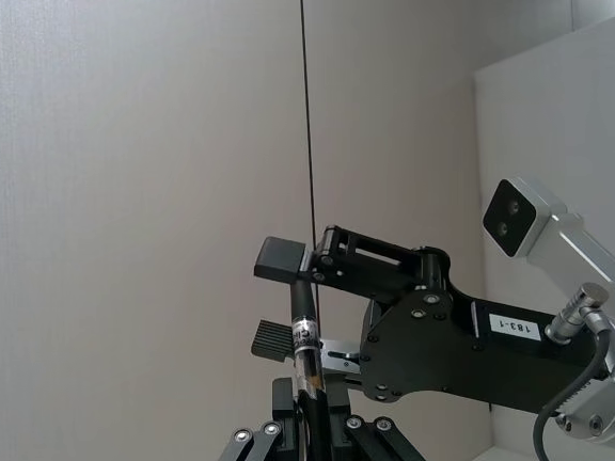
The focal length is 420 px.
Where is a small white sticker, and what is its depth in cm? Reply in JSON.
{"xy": [522, 331], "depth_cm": 17.9}
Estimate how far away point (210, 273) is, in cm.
43.6
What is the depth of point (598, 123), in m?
0.599
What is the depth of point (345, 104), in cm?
56.7
